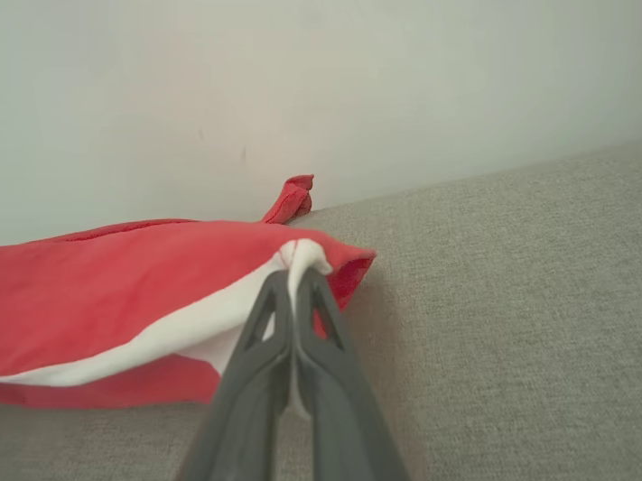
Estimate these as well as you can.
[INFO] the surface at (117, 107) or the surface at (580, 235) in front: the surface at (580, 235)
[INFO] the surface at (274, 185) distance to camera: 0.473 meters
[INFO] the surface at (525, 272) or the surface at (572, 33) nearer camera: the surface at (525, 272)
[INFO] distance from camera to the surface at (8, 98): 0.447 meters
[INFO] the surface at (505, 212) distance from viewpoint: 0.254 meters
